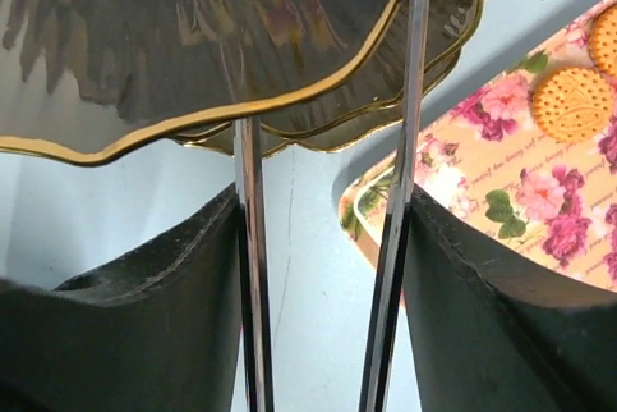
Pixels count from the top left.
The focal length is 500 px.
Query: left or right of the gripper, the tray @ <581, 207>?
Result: right
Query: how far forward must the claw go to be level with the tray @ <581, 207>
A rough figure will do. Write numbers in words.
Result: nine centimetres
